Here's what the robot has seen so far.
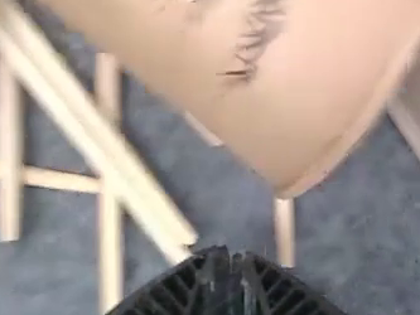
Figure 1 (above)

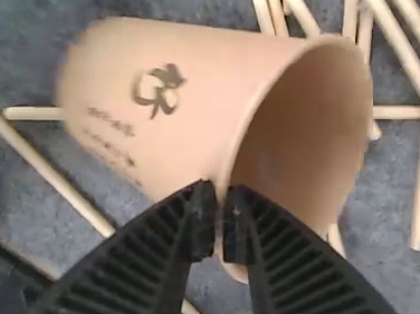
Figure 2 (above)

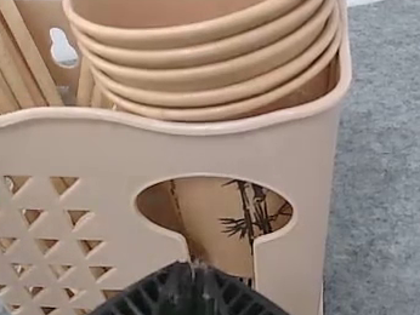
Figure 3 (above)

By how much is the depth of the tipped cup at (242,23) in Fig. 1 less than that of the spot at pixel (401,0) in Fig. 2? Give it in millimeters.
69 mm.
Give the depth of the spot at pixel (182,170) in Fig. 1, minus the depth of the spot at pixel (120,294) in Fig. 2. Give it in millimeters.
98 mm.
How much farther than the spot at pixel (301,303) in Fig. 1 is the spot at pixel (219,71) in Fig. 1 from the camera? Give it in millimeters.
31 mm.
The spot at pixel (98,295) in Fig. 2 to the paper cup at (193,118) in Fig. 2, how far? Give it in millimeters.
69 mm.
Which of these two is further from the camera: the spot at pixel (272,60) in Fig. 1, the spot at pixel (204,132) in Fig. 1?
The spot at pixel (204,132) in Fig. 1.
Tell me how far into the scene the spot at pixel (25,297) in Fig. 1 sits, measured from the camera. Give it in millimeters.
180 mm.
